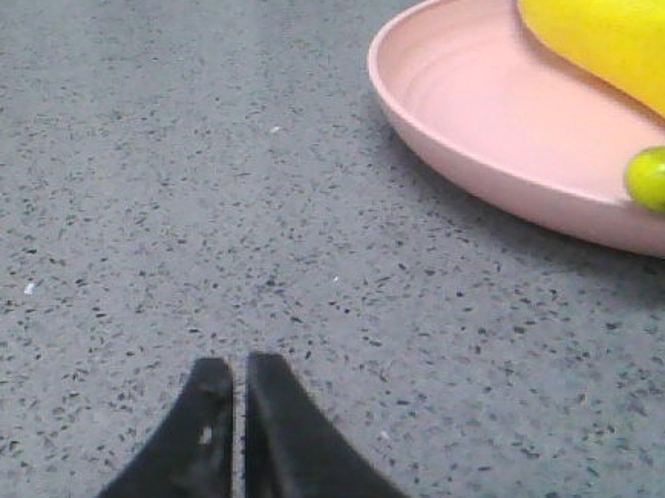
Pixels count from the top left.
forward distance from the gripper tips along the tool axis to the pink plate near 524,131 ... 6.9 inches
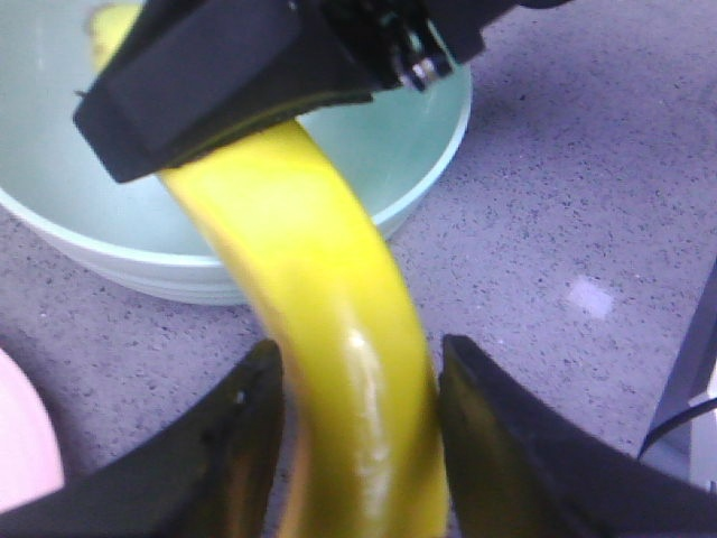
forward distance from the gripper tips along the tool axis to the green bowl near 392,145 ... 7.2 inches
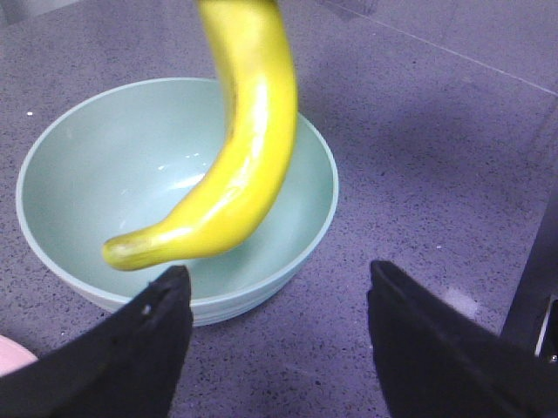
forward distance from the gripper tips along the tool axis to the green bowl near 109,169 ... 8.5 inches
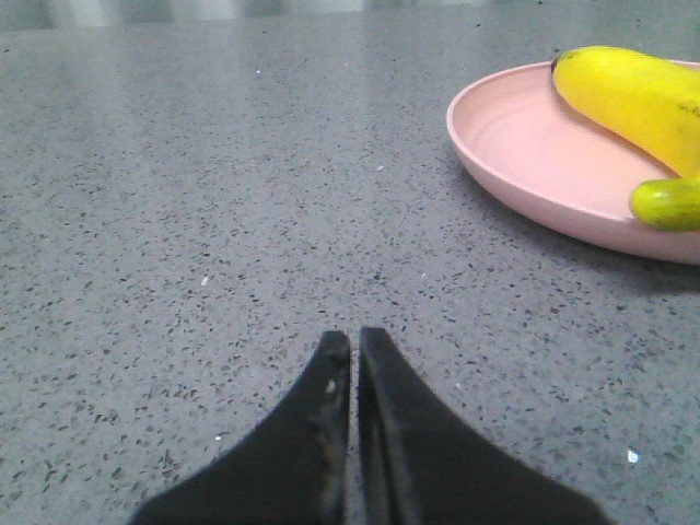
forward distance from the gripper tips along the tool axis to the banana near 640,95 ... 6.8 inches
